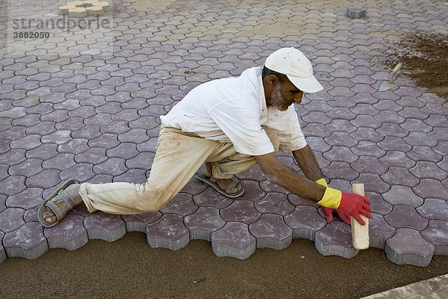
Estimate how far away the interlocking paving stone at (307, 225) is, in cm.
296.3
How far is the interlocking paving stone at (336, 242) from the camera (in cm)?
281.2
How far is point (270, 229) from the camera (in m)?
2.881
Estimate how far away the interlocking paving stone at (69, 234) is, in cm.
286.7
